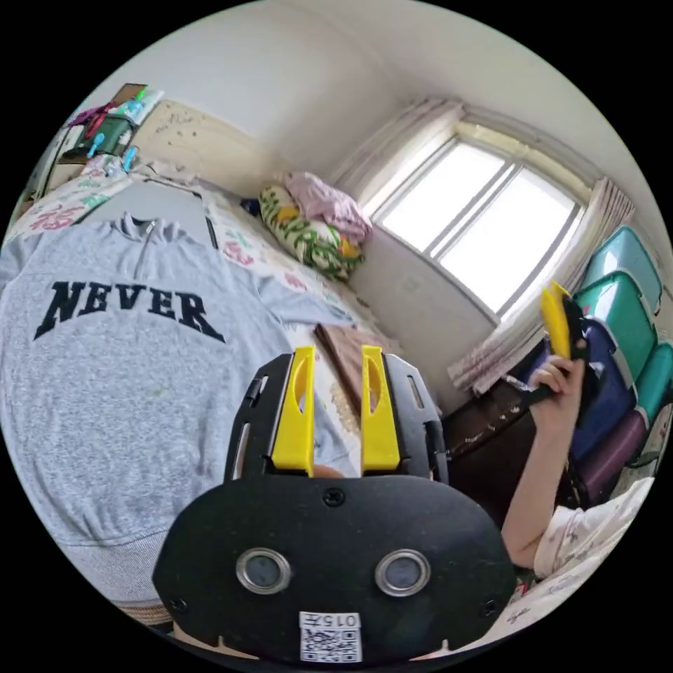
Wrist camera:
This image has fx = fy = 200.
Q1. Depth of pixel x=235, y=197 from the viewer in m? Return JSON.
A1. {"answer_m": 1.90}

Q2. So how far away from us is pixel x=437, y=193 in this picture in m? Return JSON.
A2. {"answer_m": 1.87}

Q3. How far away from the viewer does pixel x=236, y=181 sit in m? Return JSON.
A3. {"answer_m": 1.82}

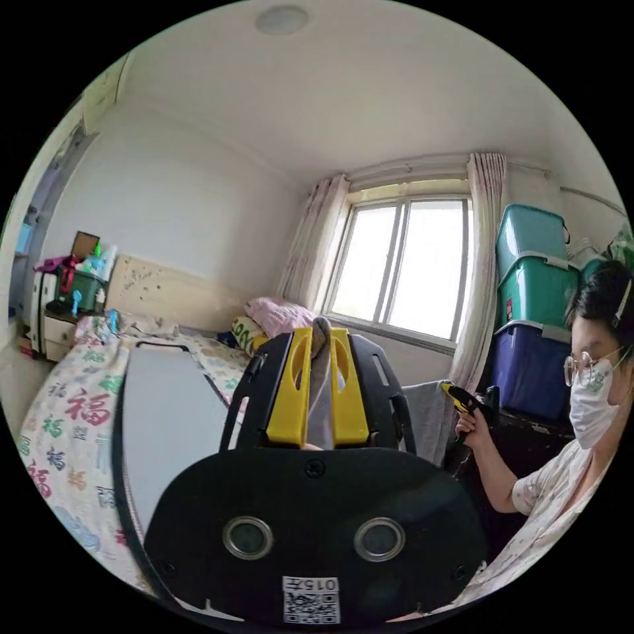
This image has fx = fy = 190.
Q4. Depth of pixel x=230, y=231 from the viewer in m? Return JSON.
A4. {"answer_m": 2.67}

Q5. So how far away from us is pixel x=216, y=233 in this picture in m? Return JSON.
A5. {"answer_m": 2.54}

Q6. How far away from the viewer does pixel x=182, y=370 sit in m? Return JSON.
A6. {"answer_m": 1.29}

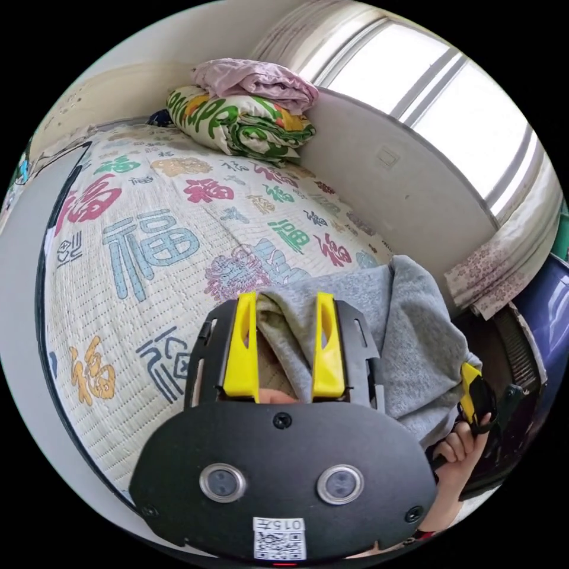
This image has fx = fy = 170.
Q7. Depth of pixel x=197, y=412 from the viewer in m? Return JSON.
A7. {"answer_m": 0.05}

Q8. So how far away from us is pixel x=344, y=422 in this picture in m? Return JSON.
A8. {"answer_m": 0.04}

